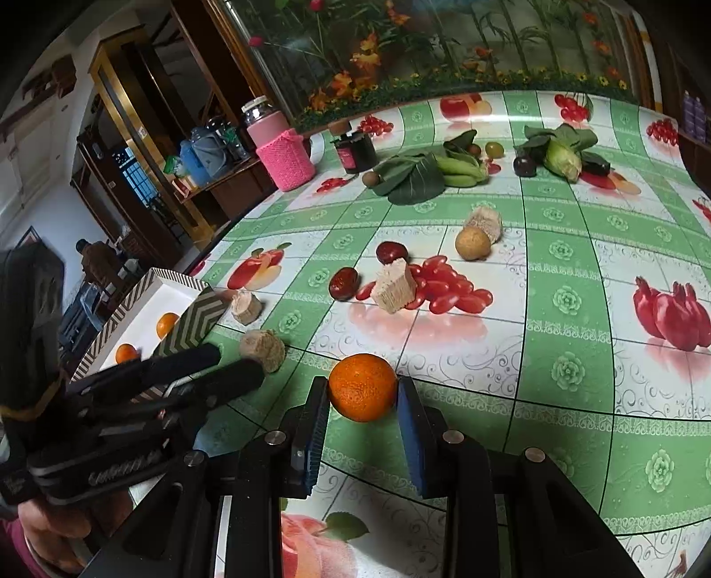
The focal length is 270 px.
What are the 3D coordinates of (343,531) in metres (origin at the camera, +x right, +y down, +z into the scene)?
(-0.007, 0.101, 0.100)

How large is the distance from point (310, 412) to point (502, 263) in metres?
0.158

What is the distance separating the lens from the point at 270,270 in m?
0.276

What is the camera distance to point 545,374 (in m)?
0.115

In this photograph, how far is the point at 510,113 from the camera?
11.91 inches

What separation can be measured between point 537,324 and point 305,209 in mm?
325

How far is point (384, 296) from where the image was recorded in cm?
17.3

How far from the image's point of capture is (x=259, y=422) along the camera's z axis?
0.523 feet

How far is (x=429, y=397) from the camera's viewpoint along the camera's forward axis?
0.134 m

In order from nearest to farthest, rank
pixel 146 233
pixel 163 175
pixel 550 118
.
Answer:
pixel 550 118, pixel 163 175, pixel 146 233

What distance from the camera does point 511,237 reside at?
0.602 feet

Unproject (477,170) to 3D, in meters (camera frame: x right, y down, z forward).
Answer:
(0.122, -0.149, 0.231)

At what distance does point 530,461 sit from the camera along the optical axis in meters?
0.061

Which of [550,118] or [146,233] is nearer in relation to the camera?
[550,118]

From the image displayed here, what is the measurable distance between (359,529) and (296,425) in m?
0.066

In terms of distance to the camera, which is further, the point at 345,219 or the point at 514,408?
the point at 345,219

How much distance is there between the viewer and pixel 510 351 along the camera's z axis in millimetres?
131

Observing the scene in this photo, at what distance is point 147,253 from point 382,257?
3970 millimetres

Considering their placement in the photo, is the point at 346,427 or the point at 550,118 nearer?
the point at 346,427

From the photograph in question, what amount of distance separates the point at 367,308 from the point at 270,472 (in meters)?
0.139

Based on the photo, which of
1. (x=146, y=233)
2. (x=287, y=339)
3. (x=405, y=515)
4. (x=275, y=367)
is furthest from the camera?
(x=146, y=233)

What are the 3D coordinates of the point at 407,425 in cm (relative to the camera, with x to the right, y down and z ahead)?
(1.8, 3.8, 9.1)

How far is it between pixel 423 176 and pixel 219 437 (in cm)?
29.7
